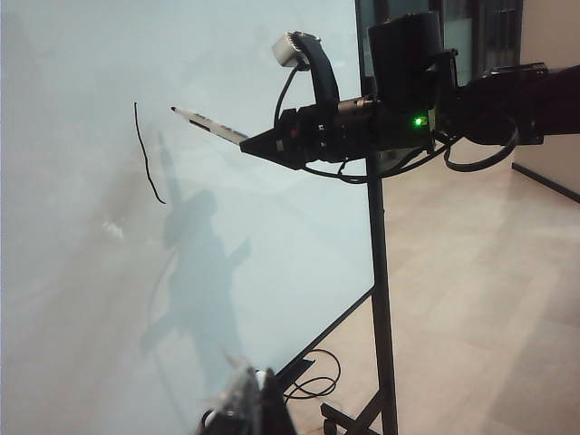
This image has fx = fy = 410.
**Find out if the whiteboard at pixel [81, 299] is farther than 20 centimetres from the camera
Write 1 for yes and 0 for no.**
1

**Camera-wise, the spot at [389, 180] or the spot at [171, 106], which is closer?**
the spot at [171, 106]

**Is the stroke at pixel [145, 156] out past 100 centimetres from the camera? Write 1 for yes and 0 for no.**
0

**What's the camera depth reading for the spot at [390, 378]?**
113.3 centimetres

**i need the depth for the spot at [149, 149]**
51.2 centimetres

**What's the depth of the spot at [122, 242] in this frame?**
50.6 centimetres

**Work out whether the spot at [111, 62] or the spot at [303, 227] is the more distant one.**
the spot at [303, 227]

**Find the distance between the stroke at pixel [145, 156] and the spot at [111, 62].**
11.0 centimetres

